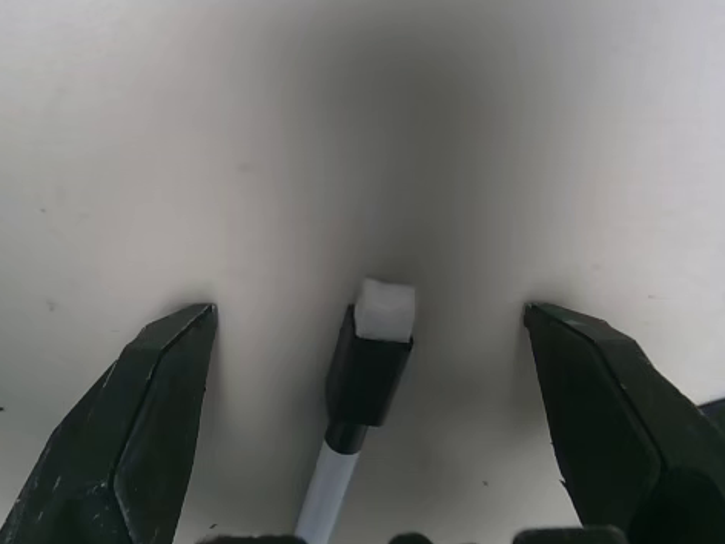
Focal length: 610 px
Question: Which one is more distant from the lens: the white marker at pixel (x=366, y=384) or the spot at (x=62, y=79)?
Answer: The white marker at pixel (x=366, y=384)

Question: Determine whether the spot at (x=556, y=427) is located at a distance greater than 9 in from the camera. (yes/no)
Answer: No

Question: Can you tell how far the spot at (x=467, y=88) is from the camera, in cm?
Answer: 9.8 cm

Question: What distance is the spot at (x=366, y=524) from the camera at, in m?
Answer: 0.157 m

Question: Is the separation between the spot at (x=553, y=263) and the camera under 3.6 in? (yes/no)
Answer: No

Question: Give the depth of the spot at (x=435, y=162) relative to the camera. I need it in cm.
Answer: 10.5 cm

